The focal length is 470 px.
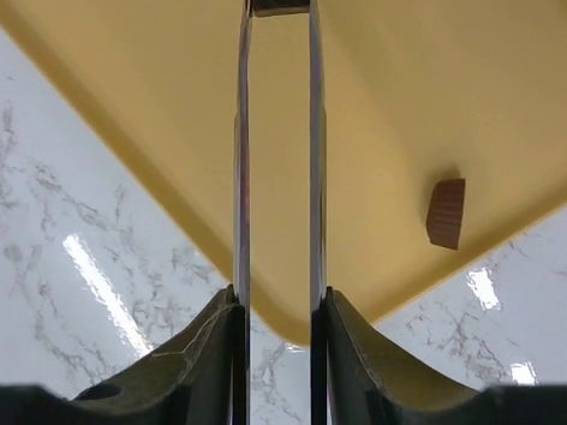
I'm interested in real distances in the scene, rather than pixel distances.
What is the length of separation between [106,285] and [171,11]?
17.1 centimetres

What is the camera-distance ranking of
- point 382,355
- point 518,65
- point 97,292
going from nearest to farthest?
point 382,355, point 518,65, point 97,292

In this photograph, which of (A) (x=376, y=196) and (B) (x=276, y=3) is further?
(A) (x=376, y=196)

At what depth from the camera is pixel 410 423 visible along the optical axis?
0.047 m

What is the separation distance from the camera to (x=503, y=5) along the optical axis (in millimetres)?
218

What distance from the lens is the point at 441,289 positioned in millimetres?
268

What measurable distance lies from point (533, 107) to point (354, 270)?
0.124m

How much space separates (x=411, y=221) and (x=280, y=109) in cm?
9.2

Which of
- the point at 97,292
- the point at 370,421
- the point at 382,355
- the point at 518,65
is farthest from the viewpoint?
the point at 97,292

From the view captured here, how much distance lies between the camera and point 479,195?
0.245m

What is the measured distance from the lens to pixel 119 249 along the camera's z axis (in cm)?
29.3

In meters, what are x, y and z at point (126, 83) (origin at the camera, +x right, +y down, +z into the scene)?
(-0.085, -0.070, 0.258)

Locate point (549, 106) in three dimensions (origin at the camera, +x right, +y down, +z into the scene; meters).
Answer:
(0.129, -0.051, 0.227)

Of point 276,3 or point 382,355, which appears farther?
point 276,3

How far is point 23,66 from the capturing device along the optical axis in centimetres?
26.7

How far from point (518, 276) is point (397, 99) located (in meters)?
0.120

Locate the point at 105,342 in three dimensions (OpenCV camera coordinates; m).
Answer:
(-0.122, 0.089, 0.317)

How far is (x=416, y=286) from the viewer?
0.260m

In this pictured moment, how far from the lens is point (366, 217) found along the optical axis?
0.259m

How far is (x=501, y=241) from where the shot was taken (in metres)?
0.240

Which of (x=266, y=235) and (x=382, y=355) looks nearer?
(x=382, y=355)

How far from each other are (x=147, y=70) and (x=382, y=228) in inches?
6.04

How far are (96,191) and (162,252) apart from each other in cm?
5.4
